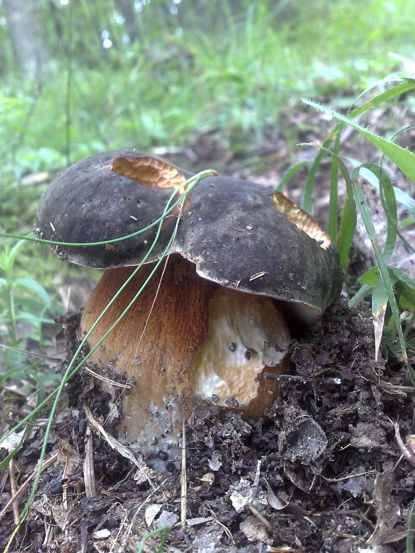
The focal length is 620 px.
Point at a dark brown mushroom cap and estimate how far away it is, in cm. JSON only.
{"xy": [204, 235], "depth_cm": 23.2}
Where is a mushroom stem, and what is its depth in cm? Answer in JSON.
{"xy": [181, 351], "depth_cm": 25.8}
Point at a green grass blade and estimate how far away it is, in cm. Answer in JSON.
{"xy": [379, 263], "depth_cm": 24.1}
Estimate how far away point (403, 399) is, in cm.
24.0
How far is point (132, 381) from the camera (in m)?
0.256
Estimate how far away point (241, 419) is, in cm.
25.2
